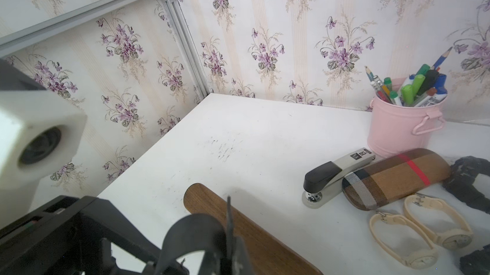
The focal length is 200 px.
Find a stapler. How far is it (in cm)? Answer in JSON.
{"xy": [322, 179], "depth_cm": 32.7}
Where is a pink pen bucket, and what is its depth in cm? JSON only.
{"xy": [402, 127], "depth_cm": 33.0}
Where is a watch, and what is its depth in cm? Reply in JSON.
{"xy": [455, 238], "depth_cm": 25.0}
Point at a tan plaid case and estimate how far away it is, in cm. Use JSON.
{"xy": [398, 176], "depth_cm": 31.6}
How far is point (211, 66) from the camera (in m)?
0.78
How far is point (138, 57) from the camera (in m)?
0.66
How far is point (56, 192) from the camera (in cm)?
56.1
